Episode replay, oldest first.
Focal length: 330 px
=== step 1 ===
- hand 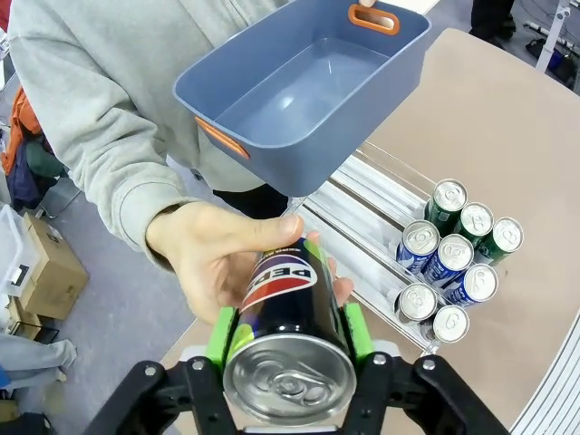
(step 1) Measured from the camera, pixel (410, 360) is 19 inches away.
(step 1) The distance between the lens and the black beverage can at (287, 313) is 4 inches.
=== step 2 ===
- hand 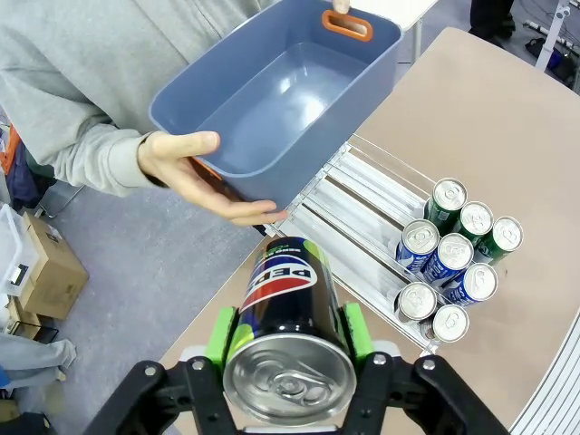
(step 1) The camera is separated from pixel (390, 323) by 21 inches.
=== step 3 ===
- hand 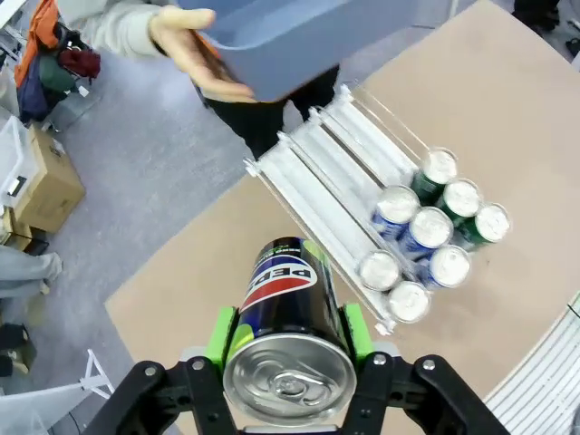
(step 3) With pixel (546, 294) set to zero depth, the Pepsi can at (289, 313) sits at -13 inches.
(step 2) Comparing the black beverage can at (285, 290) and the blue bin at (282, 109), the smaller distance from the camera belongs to the black beverage can.
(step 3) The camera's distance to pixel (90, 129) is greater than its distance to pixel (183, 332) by 53 inches.
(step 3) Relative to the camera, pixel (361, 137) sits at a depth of 22 inches.
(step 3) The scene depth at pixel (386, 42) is 66 inches.
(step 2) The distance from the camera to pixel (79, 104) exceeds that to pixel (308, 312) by 11 inches.
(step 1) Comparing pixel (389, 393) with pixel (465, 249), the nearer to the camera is pixel (389, 393).
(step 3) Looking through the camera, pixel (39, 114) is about 67 inches away.
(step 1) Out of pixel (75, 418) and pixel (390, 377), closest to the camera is pixel (390, 377).
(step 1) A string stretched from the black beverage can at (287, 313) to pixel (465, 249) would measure 15 inches.
